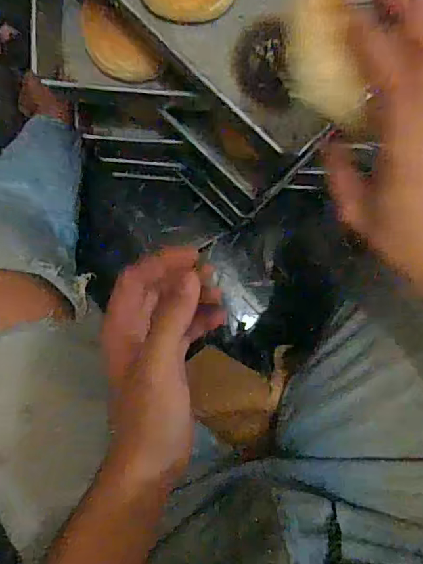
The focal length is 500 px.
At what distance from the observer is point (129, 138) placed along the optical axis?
64.5 cm

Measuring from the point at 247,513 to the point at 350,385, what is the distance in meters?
0.152

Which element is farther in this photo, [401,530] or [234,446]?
[234,446]

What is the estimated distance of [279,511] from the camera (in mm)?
401

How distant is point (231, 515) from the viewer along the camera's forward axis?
1.340 ft

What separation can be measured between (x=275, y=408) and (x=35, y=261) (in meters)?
0.283

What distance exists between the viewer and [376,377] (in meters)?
0.455

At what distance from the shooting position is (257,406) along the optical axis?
52.8cm

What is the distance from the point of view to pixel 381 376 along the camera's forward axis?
0.452m

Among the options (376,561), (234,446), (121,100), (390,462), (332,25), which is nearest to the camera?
(332,25)

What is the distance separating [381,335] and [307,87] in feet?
0.850

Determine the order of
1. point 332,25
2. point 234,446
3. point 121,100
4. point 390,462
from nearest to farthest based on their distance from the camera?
1. point 332,25
2. point 390,462
3. point 234,446
4. point 121,100

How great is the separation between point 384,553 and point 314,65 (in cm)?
36.8

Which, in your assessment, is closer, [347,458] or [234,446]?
[347,458]

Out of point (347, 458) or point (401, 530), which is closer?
point (401, 530)

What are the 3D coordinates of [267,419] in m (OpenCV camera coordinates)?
(0.060, 0.148, 0.521)

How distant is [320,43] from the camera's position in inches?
11.18

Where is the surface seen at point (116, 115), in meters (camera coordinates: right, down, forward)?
(-0.116, -0.204, 0.631)

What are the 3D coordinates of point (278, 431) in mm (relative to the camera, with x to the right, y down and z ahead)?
(69, 153, 498)

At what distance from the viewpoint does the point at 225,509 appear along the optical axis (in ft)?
1.358

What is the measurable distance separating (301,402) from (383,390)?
3.28 inches

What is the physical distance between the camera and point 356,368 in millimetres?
468

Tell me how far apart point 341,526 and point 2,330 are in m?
0.329
